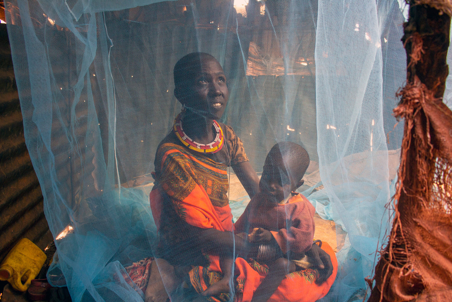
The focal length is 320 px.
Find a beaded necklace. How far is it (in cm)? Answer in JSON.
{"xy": [197, 145], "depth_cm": 109.8}
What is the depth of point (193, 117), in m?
1.089
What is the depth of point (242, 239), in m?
1.072
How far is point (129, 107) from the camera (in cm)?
111.5
